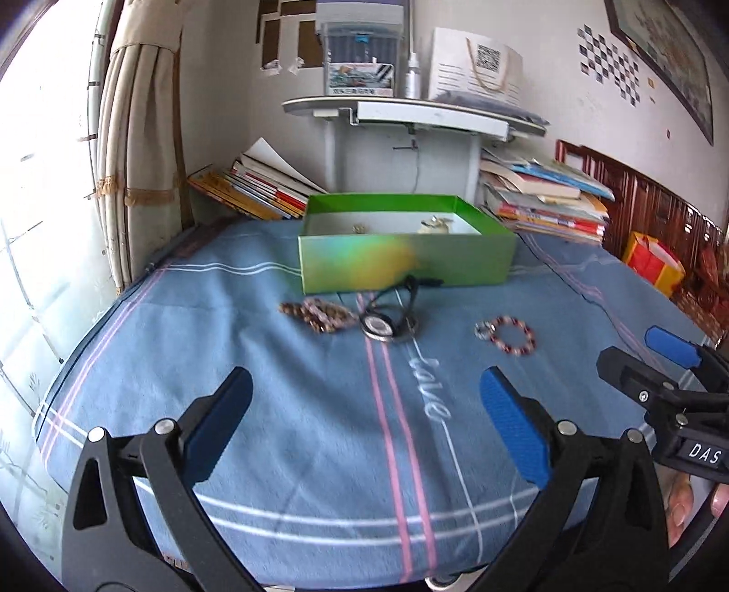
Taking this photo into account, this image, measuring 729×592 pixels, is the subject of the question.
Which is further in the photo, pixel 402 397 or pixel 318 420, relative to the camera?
pixel 402 397

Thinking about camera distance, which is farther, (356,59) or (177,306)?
(356,59)

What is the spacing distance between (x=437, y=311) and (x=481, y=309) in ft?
0.184

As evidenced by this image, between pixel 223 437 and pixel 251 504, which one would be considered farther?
pixel 251 504

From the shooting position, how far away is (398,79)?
42.7 cm

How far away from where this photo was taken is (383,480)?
0.153 meters

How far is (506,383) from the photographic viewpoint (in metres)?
0.094

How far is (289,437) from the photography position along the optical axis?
0.177m

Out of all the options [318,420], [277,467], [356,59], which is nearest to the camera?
[277,467]

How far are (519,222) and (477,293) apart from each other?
306 mm

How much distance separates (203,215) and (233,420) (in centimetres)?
59.5

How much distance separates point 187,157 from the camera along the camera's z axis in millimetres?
447

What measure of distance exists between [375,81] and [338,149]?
0.744ft

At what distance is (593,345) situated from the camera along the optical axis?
0.248m

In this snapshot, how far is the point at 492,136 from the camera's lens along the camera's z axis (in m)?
0.381

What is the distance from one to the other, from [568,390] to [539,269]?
0.262 metres

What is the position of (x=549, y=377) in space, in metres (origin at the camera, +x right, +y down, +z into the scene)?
(0.177, 0.079, 0.219)

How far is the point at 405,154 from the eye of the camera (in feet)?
2.099

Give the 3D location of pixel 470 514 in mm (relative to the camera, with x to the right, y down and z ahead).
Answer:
(66, 138, 127)

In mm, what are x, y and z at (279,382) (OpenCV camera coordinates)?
(-71, 72, 219)

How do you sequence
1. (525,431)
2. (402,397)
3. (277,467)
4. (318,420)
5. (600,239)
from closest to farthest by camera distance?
(525,431) → (277,467) → (318,420) → (402,397) → (600,239)

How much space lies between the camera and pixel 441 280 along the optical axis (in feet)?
1.126

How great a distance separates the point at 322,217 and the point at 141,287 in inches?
13.03
